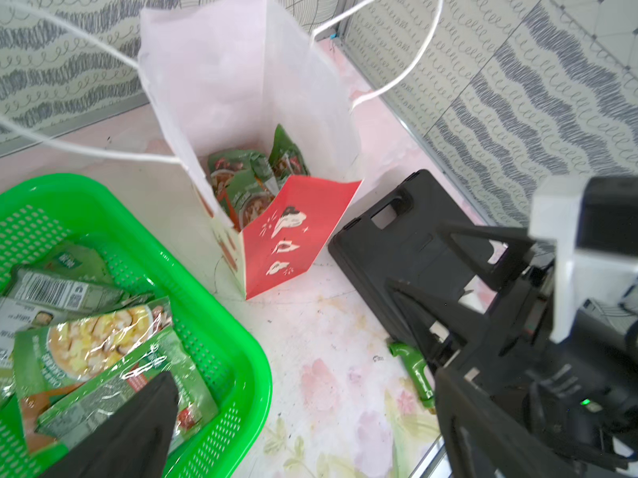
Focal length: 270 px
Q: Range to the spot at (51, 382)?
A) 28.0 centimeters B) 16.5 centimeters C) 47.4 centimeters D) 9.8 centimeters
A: A
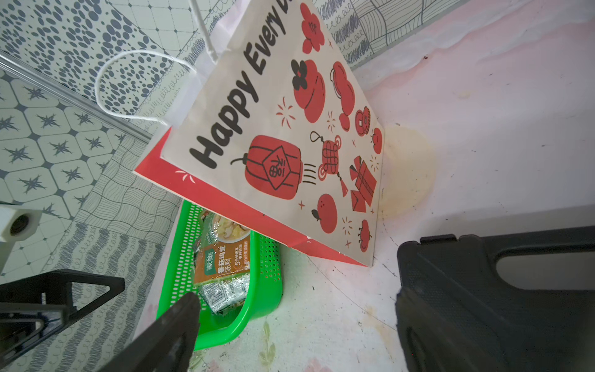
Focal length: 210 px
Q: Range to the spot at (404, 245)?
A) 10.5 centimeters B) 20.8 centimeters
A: B
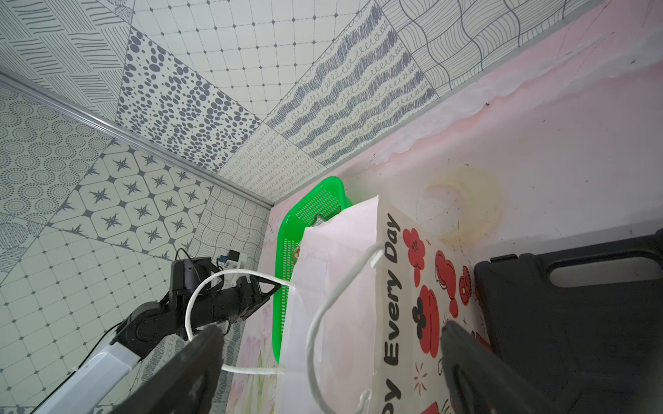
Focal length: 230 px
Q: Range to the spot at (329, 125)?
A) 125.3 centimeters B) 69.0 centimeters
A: B
